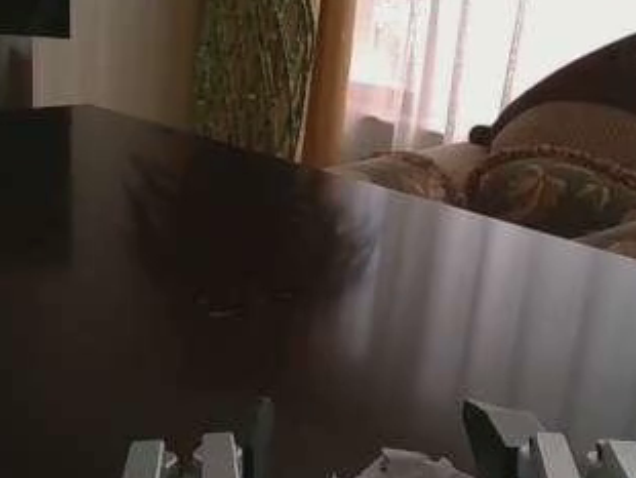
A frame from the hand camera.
In this image, is the spot at (630, 239) over 1 metre away from the camera?
[1] Yes
[2] No
1
What's the range from the camera to the spot at (458, 306)?
[1] 0.91 metres
[2] 1.39 metres
[3] 0.39 metres
[4] 0.59 metres
3
what's the real distance the spot at (48, 11) to the spot at (624, 115)
[1] 2.19 metres
[2] 1.05 metres
[3] 1.51 metres
3
How far into the scene is the spot at (624, 115), counting from the camera?
[1] 1.60 metres
[2] 0.81 metres
[3] 3.16 metres
[4] 0.41 metres
1
